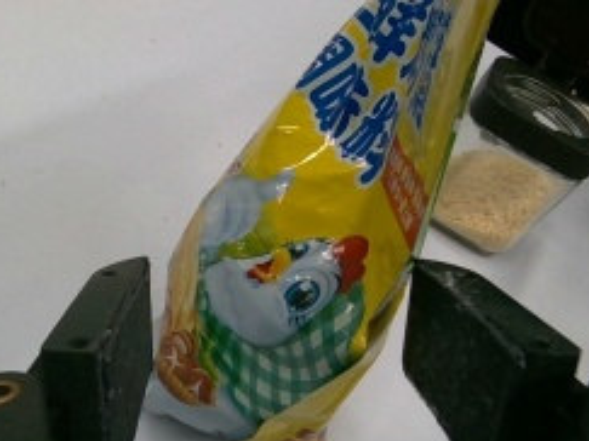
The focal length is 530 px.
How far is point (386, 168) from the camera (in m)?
0.112
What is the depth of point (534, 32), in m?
0.308
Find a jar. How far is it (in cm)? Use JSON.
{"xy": [532, 136], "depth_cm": 26.5}
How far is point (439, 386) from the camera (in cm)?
9.3
